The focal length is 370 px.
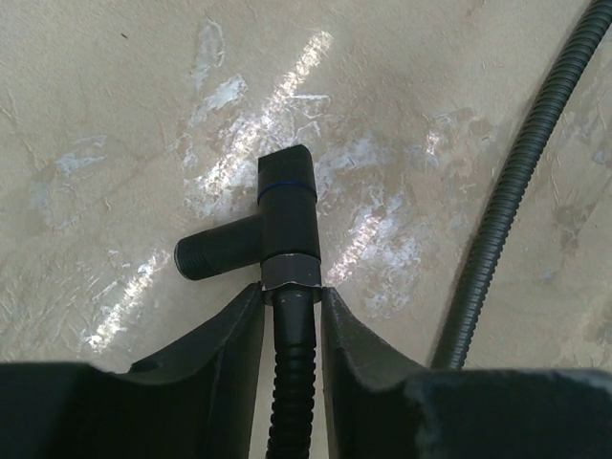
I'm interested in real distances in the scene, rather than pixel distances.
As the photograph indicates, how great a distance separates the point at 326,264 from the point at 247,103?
0.09 metres

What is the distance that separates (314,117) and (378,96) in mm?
35

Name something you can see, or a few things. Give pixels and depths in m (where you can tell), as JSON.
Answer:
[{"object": "T-shaped fitting", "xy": [287, 225], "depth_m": 0.144}, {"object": "thin blue ring", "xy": [285, 183]}]

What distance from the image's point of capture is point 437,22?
0.19 metres

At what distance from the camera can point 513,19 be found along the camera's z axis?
7.88 inches

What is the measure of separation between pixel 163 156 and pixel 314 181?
0.238 ft

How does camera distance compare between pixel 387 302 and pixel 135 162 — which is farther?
pixel 387 302

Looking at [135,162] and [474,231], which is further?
[474,231]

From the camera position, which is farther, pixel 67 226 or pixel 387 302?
pixel 387 302

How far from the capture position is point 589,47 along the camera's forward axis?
0.20 m

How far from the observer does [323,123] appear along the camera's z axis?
0.611 ft

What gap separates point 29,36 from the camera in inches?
6.35

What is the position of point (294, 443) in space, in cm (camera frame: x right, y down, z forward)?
(-0.6, 6.9, 12.1)

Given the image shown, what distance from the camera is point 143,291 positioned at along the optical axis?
0.580 feet

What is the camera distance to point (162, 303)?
0.586 feet

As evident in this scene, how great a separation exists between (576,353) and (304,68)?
0.23 metres

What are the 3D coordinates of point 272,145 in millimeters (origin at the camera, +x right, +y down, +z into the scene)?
(-20, -42, 182)

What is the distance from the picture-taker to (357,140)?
19.0 cm
